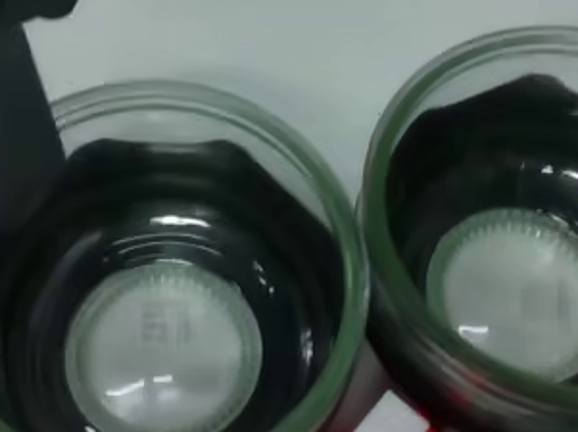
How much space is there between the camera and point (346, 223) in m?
0.206

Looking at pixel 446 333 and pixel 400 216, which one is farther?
pixel 400 216

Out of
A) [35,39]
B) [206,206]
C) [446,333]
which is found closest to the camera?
[446,333]

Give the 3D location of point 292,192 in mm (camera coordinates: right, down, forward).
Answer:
(1, -4, 218)

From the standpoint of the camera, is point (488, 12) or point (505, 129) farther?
point (488, 12)

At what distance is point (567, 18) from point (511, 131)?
5.5 cm

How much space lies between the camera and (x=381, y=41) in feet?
0.888

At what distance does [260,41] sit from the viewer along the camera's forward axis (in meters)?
0.269

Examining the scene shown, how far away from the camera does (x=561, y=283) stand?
24.6 cm

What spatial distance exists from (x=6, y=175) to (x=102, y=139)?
71 millimetres

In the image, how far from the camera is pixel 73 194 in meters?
0.221

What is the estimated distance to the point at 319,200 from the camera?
212 millimetres

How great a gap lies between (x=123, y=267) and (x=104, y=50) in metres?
0.058

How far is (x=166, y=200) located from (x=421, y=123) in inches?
2.04

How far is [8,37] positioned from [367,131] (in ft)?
0.417

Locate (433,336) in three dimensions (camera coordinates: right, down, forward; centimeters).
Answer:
(2.4, 2.0, 19.6)

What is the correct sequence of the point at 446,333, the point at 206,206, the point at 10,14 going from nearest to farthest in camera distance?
the point at 10,14
the point at 446,333
the point at 206,206

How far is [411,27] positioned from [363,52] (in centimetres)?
1.4

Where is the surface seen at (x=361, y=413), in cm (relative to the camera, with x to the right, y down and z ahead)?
(1.4, 3.9, 23.1)

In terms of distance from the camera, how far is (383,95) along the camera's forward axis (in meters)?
0.264

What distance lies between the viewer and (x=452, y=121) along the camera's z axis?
227mm

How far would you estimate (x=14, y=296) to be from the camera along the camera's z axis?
0.218 m

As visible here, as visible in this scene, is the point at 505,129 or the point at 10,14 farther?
the point at 505,129
